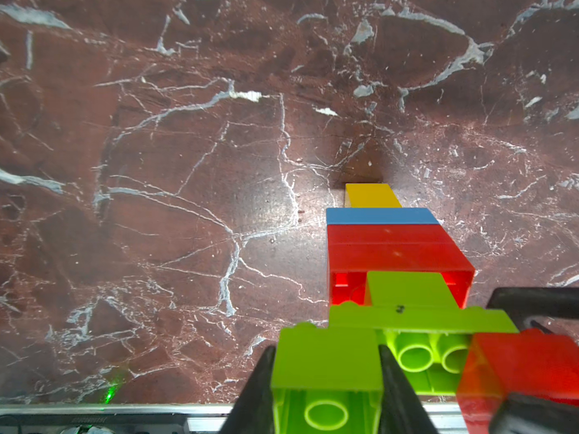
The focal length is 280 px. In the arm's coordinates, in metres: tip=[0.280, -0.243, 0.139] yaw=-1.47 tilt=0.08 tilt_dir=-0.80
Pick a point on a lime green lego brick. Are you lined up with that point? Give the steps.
Lime green lego brick: pixel (397, 288)
Where the gripper would land: (326, 356)
Error right in the image ≈ 0.029 m
Error up in the image ≈ 0.010 m
Image right, in the arm's axes = (cos(yaw), sin(yaw)) = (cos(-1.47), sin(-1.47)) = (0.101, -0.995)
Image up, in the arm's axes = (-sin(yaw), cos(yaw)) = (0.995, 0.101)
Move = error right · image right + error up · image up = 0.029 · (0.101, -0.995) + 0.010 · (0.995, 0.101) = (0.013, -0.028) m
Target = tip + move = (0.280, -0.243) + (0.013, -0.028) = (0.293, -0.271) m
Distance to move = √(0.013² + (-0.028)²) = 0.031 m
Lined up (within 0.02 m)? 0.031 ≥ 0.02, so no
